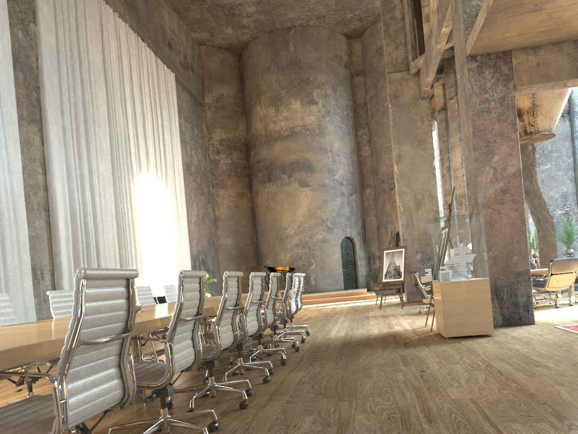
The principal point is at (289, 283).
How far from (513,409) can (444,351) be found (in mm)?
2342

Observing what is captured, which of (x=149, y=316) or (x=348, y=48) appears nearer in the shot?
(x=149, y=316)

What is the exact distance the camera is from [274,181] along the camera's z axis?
21.4m

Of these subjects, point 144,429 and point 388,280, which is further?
point 388,280

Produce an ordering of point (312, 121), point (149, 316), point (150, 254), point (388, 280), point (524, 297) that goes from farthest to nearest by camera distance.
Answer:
point (312, 121)
point (150, 254)
point (388, 280)
point (524, 297)
point (149, 316)

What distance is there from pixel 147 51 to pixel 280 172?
7406 mm

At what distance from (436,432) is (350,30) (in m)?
22.3

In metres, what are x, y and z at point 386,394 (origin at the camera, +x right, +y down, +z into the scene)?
(0.73, 0.83, 3.73)

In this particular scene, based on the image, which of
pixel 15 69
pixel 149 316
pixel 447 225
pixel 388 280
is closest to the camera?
pixel 149 316

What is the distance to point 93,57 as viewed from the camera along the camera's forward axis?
12.3 meters

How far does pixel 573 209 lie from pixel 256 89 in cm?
1412

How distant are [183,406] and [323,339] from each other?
3.71 metres

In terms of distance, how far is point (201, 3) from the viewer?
18572 mm

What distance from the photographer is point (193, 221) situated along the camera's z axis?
1891 centimetres

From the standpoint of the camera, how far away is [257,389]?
429 cm

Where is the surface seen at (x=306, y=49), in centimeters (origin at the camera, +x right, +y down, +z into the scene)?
(75, -986, 2087)

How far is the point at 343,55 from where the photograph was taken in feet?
71.5

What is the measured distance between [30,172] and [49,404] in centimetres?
900

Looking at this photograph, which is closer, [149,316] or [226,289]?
[149,316]

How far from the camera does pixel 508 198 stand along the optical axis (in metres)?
6.98

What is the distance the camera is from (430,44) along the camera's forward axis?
37.7ft

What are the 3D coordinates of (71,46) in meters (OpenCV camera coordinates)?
(-4.95, -5.40, 11.28)

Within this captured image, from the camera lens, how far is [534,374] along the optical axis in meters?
3.92
